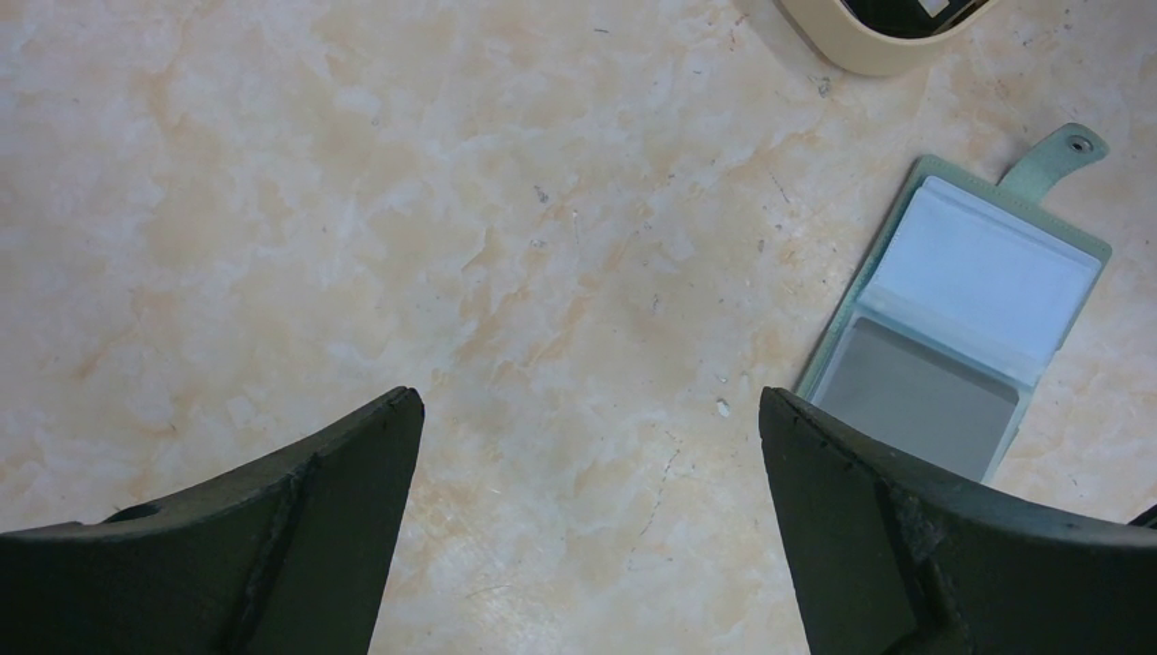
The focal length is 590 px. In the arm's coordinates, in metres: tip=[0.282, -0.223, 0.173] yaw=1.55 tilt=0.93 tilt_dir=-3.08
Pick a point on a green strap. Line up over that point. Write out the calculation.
Green strap: pixel (1070, 149)
Where the gripper would land: (620, 380)
Offset right in the image ≈ 0.203 m
Offset up in the image ≈ 0.106 m
Image right, in the arm's axes = (cos(yaw), sin(yaw)) = (cos(1.55), sin(1.55)) = (0.021, 1.000)
Image up, in the arm's axes = (-sin(yaw), cos(yaw)) = (-1.000, 0.021)
Move = offset right × image right + offset up × image up = 0.203 × (0.021, 1.000) + 0.106 × (-1.000, 0.021) = (-0.102, 0.205) m
Goal = tip + move = (0.282, -0.223) + (-0.102, 0.205) = (0.180, -0.018) m
Length of the move = √((-0.102)² + 0.205²) = 0.229 m
Lined up before moving (within 0.02 m)? 0.229 ≥ 0.02, so no
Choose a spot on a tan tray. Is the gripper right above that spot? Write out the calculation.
Tan tray: pixel (861, 51)
Where the gripper would land: (620, 380)
Offset right in the image ≈ 0.113 m
Offset up in the image ≈ 0.153 m
Image right, in the arm's axes = (cos(yaw), sin(yaw)) = (cos(1.55), sin(1.55)) = (0.021, 1.000)
Image up, in the arm's axes = (-sin(yaw), cos(yaw)) = (-1.000, 0.021)
Move = offset right × image right + offset up × image up = 0.113 × (0.021, 1.000) + 0.153 × (-1.000, 0.021) = (-0.151, 0.116) m
Goal = tip + move = (0.282, -0.223) + (-0.151, 0.116) = (0.131, -0.107) m
Length of the move = √((-0.151)² + 0.116²) = 0.190 m
Lined up (within 0.02 m)? 0.190 ≥ 0.02, so no
